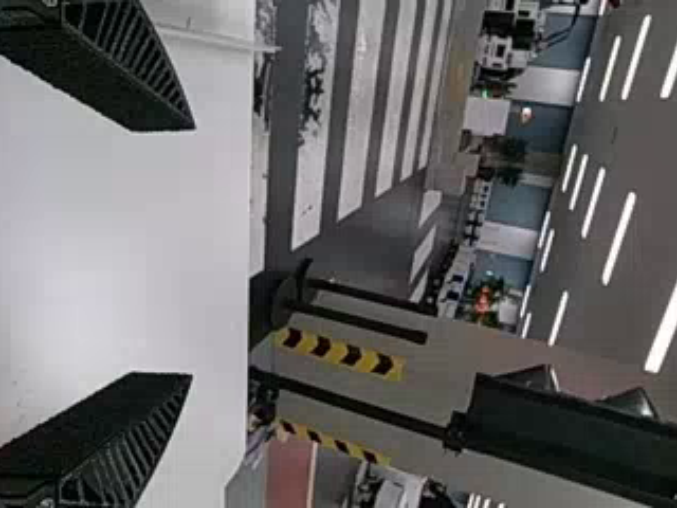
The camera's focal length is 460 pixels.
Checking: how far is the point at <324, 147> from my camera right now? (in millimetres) 2880
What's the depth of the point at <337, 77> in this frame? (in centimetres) 283
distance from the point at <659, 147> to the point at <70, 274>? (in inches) 243
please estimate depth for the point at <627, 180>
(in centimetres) 605
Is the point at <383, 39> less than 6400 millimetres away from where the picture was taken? yes
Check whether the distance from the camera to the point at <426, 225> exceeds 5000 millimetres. yes
